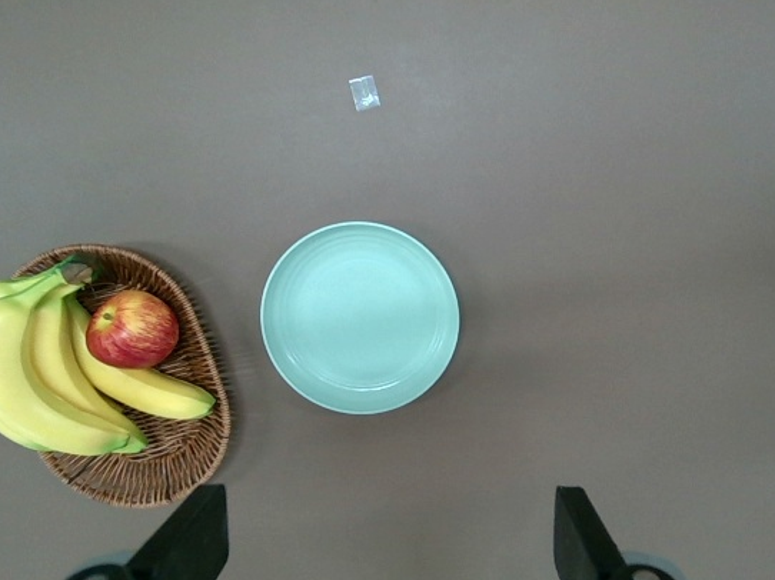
* **the plate at 361,319 depth from viewpoint:** 0.575 metres
* **which farther the red-yellow apple at 132,332 or the brown wicker basket at 183,455:** The brown wicker basket
* **breadth of the plate at 361,319:** 0.199 metres
